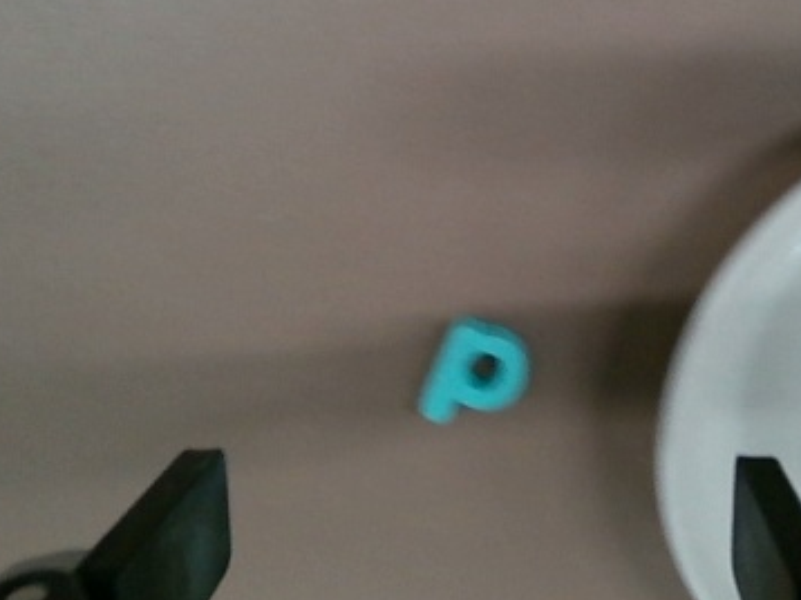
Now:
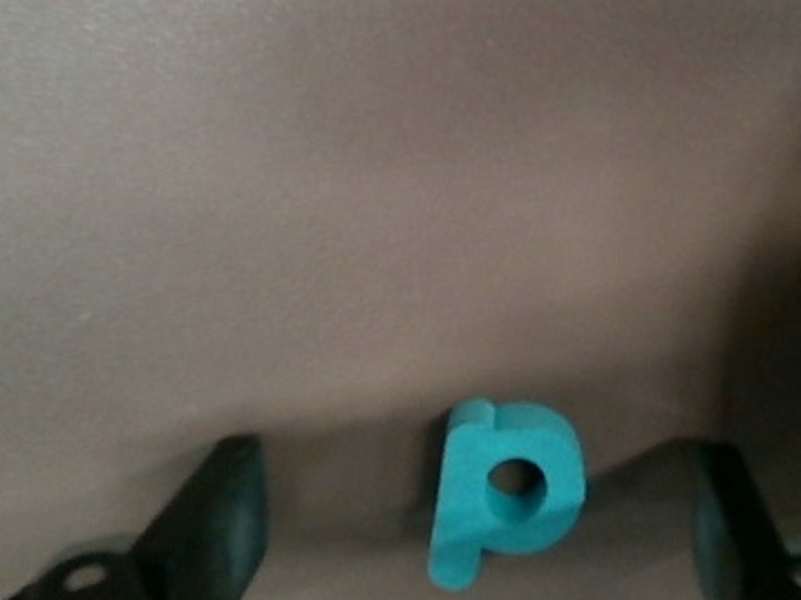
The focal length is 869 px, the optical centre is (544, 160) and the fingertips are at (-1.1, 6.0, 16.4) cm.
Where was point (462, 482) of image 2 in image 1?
[451, 360]
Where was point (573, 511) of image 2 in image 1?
[519, 392]
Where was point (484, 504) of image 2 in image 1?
[462, 376]
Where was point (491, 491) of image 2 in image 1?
[466, 368]
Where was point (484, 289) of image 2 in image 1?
[491, 253]
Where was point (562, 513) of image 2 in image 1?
[512, 392]
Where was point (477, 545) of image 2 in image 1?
[456, 400]
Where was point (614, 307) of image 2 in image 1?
[563, 279]
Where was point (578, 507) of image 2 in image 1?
[522, 391]
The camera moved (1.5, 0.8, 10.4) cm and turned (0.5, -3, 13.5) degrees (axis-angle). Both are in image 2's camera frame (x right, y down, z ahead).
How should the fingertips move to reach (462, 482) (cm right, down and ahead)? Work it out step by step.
Match in image 1: (451, 360)
Lens distortion: small
Without the rotation = (451, 360) rotated by (-0.5, 3, -13.5) degrees = (546, 378)
Disparity in y = 378 - 482 = -104 px
Pixels from centre = 378 - 160 = 218 px
Depth = (focal length · move down - pixels from centre · move ahead) / disparity = (869 · 0.8 - 218 · 10.4) / (-104) = (695.2 - 2267.2) / (-104) = -1572 / (-104) = 15.1 cm
Right of the camera = (x - centre x) · depth / focal length = (462 - 544) · 15.1 / 869 = -1.4 cm
Down from the camera = (y - centre y) · depth / focal length = (482 - 160) · 15.1 / 869 = 5.6 cm
From the fingertips = (right, down, depth) - fingertips = (-1.4, 5.6, 15.1) - (-1.1, 6.0, 16.4) = (-0.3, -0.4, -1.3) cm
Is that point where the fingertips would close? yes
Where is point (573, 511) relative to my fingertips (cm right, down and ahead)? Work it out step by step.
Match in image 1: (519, 392)
Lens distortion: small
Without the rotation = (519, 392) rotated by (-0.5, 3, -13.5) degrees = (620, 395)
Disparity in y = 395 - 511 = -116 px
Pixels from centre = 395 - 160 = 235 px
Depth = (focal length · move down - pixels from centre · move ahead) / disparity = (869 · 0.8 - 235 · 10.4) / (-116) = (695.2 - 2444) / (-116) = -1748.8 / (-116) = 15.1 cm
Right of the camera = (x - centre x) · depth / focal length = (573 - 544) · 15.1 / 869 = 0.5 cm
Down from the camera = (y - centre y) · depth / focal length = (511 - 160) · 15.1 / 869 = 6.1 cm
From the fingertips = (right, down, depth) - fingertips = (0.5, 6.1, 15.1) - (-1.1, 6.0, 16.4) = (1.6, 0.1, -1.3) cm
Is that point where the fingertips would close? yes
